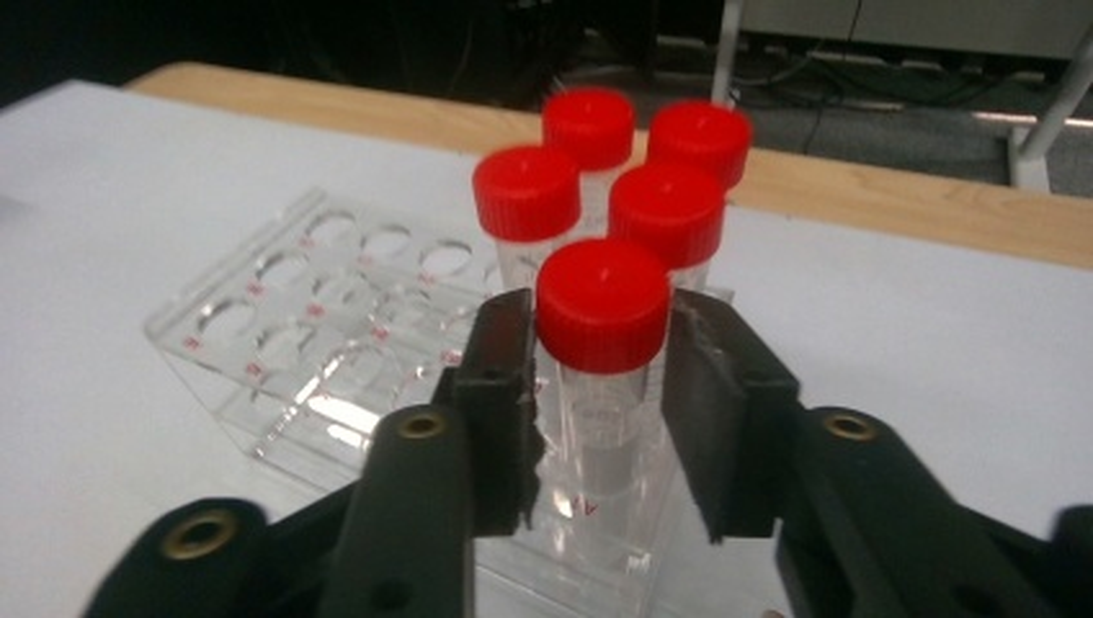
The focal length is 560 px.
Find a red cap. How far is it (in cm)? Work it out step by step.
Pixel: (601, 289)
Opposite edges: (603, 240), (603, 372)
Size in the image = 372 − 240 = 132 px
Actual size ≈ 1.9 cm
Depth = focal length × actual size ÷ size in the image = 560 × 1.9 ÷ 132 = 8.1 cm
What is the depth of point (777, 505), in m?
0.073
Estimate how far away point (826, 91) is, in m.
1.680
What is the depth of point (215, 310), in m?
0.170
